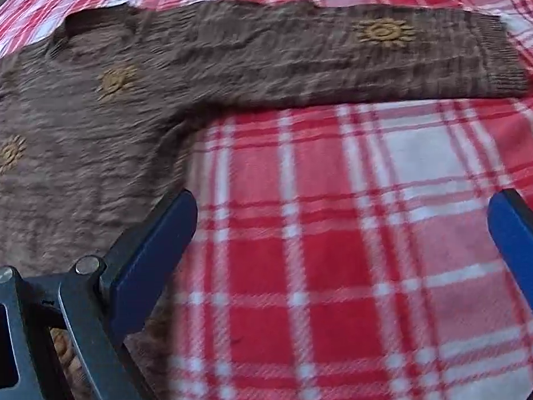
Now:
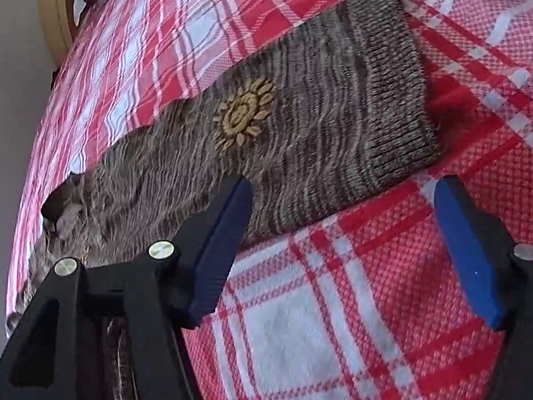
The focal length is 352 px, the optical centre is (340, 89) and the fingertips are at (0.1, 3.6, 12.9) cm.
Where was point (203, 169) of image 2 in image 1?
[345, 48]
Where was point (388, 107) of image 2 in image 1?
[501, 65]
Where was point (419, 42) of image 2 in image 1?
[512, 51]
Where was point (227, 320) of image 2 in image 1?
[364, 137]
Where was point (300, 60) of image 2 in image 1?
[434, 25]
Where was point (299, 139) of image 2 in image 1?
[442, 58]
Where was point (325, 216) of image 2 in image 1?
[459, 97]
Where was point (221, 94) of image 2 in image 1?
[359, 15]
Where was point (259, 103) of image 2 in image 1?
[403, 32]
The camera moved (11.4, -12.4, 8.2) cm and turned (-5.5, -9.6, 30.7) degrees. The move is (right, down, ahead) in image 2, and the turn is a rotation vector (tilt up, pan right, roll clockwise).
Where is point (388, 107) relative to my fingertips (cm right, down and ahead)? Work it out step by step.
Match in image 1: (501, 65)
Lens distortion: noticeable, but triangulation still works here
With the camera's turn undone = (501, 65) rotated by (5.5, 9.6, -30.7) degrees = (531, -77)
Disparity in y = -77 − 107 = -184 px
Pixels from centre = -77 − 89 = -166 px
Depth = (focal length × move down − pixels from centre × move ahead) ÷ disparity = (352 × (-12.4) − (-166) × 8.2) ÷ (-184) = (-4364.8 − (-1361.2)) ÷ (-184) = -3003.6 ÷ (-184) = 16.3 cm
Right of the camera = (x − centre x) × depth ÷ focal length = (388 − 340) × 16.3 ÷ 352 = 2.2 cm
Down from the camera = (y − centre y) × depth ÷ focal length = (107 − 89) × 16.3 ÷ 352 = 0.8 cm
Offset = (right, down, depth) − fingertips = (2.2, 0.8, 16.3) − (0.1, 3.6, 12.9) = (2.1, -2.8, 3.4) cm
Between the fingers? no
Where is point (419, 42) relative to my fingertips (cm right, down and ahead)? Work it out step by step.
Match in image 1: (512, 51)
Lens distortion: too large to triangulate
Depth by eye ≈ 17.7 cm
Right of the camera = (x − centre x) × depth ÷ focal length = (419 − 340) × 17.7 ÷ 352 = 4.0 cm
Down from the camera = (y − centre y) × depth ÷ focal length = (42 − 89) × 17.7 ÷ 352 = -2.4 cm
Offset = (right, down, depth) − fingertips = (4.0, -2.4, 17.7) − (0.1, 3.6, 12.9) = (3.9, -6.0, 4.8) cm
Between the fingers? no
